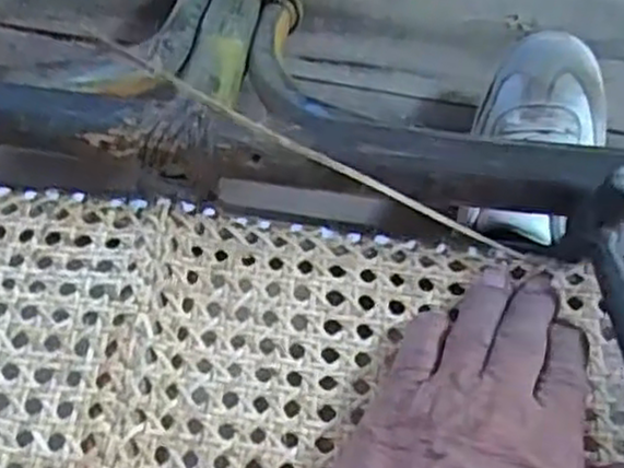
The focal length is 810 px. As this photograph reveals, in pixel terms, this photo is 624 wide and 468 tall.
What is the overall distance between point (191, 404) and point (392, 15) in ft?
1.494

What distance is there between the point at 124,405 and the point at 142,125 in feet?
0.407

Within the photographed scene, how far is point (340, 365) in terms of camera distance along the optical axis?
332mm

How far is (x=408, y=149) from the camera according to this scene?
1.217ft

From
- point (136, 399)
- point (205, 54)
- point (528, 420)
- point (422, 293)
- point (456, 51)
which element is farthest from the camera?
point (456, 51)

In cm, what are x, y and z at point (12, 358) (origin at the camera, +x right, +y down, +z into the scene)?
(-12.1, 5.0, 32.4)

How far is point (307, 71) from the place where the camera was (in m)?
0.664

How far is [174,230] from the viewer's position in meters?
0.360

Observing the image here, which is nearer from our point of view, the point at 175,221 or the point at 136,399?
the point at 136,399

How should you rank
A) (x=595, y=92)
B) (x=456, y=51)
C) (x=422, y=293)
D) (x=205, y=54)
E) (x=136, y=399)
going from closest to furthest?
(x=136, y=399)
(x=422, y=293)
(x=205, y=54)
(x=595, y=92)
(x=456, y=51)

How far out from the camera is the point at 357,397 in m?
0.326

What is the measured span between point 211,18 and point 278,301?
23.6 cm

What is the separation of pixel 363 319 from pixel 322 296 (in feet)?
0.066

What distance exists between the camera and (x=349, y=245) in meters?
0.364

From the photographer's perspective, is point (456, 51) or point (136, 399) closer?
point (136, 399)

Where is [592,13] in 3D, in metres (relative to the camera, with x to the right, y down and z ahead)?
(0.236, -0.185, 0.685)

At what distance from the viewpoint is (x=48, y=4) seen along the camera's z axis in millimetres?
664

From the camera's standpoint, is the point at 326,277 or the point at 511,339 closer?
the point at 511,339

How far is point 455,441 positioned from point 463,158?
0.144 metres

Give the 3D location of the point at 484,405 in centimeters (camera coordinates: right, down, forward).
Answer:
(6.1, 6.0, 28.6)

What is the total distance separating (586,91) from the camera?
583 millimetres

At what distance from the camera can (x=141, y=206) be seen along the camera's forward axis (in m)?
0.368

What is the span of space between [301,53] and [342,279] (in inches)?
13.94
